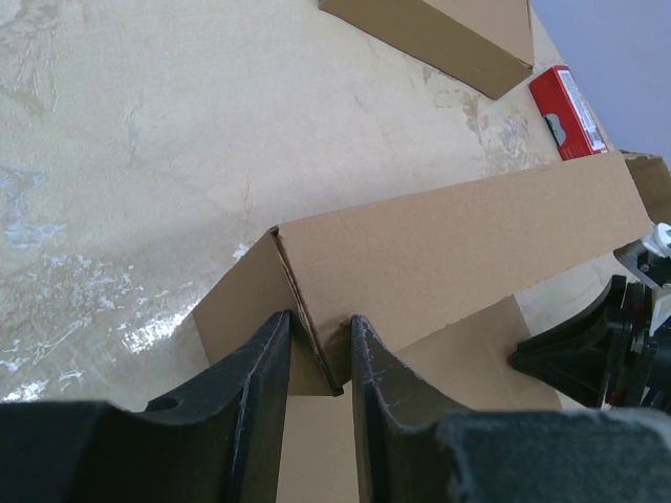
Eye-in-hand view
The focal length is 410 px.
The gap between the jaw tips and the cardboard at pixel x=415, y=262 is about 4.8 centimetres.
